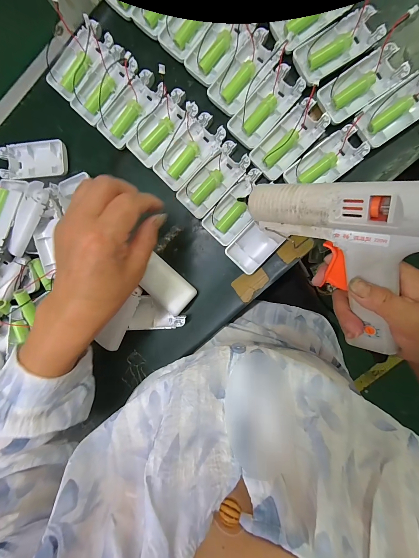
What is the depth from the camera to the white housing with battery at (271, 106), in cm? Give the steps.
Edge pixels: (289, 66), (230, 134)
True size across the view ≈ 10.8 cm
Apparent size = √((289 - 230)² + (134 - 66)²) = 90 px
Focal length ≈ 260 px
Depth = focal length × true size / apparent size = 260 × 10.8 / 90 = 31.2 cm
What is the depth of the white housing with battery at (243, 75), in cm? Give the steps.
Edge pixels: (267, 31), (211, 101)
True size across the view ≈ 10.7 cm
Apparent size = √((267 - 211)² + (101 - 31)²) = 90 px
Depth = focal length × true size / apparent size = 260 × 10.7 / 90 = 30.9 cm
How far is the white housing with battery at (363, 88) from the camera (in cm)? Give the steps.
Edge pixels: (318, 106), (399, 49)
True size across the view ≈ 11.1 cm
Apparent size = √((399 - 318)² + (106 - 49)²) = 99 px
Depth = focal length × true size / apparent size = 260 × 11.1 / 99 = 29.2 cm
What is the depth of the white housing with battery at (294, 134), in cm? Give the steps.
Edge pixels: (263, 175), (325, 113)
True size across the view ≈ 10.4 cm
Apparent size = √((325 - 263)² + (175 - 113)²) = 88 px
Depth = focal length × true size / apparent size = 260 × 10.4 / 88 = 30.7 cm
